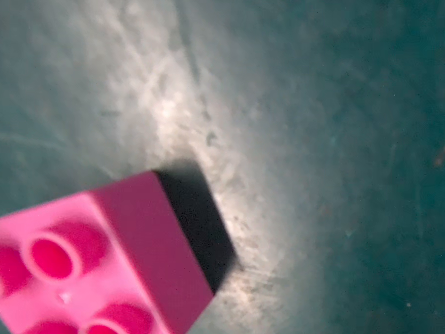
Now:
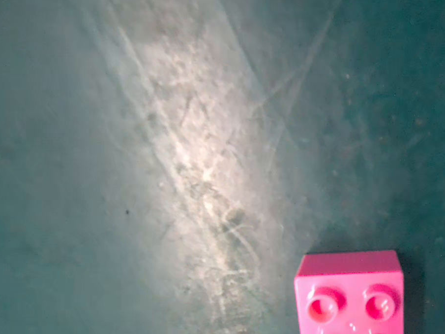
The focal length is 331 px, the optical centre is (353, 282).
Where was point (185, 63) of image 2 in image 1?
out of view
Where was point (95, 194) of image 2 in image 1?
out of view
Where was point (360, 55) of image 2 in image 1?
out of view
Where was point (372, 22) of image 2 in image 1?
out of view
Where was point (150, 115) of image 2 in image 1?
out of view
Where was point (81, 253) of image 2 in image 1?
out of view
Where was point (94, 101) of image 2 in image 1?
out of view
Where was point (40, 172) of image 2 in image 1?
out of view
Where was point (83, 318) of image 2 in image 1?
out of view
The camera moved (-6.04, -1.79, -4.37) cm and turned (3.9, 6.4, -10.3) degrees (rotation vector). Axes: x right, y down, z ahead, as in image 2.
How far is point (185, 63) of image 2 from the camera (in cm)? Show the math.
In image 1: out of view, so can't triangulate
Depth by eye: about 9.2 cm
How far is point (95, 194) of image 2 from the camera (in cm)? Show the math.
In image 1: out of view, so can't triangulate
Depth by eye: about 10.4 cm
